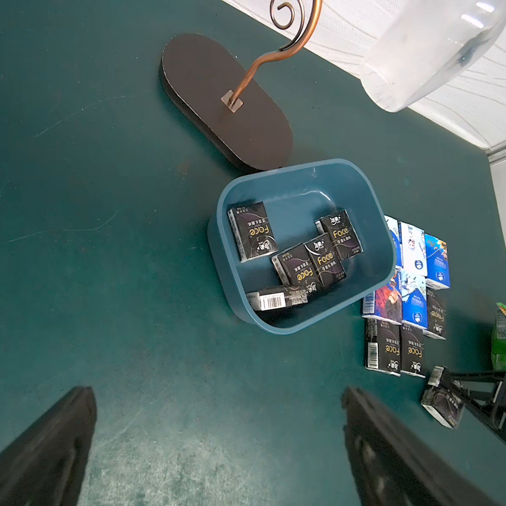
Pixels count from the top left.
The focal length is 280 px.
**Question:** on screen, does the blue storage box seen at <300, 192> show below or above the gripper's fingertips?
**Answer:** above

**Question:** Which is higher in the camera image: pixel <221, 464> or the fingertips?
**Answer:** the fingertips

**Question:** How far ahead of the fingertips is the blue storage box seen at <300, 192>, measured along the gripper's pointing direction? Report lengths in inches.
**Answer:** 13.1

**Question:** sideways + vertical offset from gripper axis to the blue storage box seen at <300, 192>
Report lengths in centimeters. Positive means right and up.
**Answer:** 11.6, -3.1

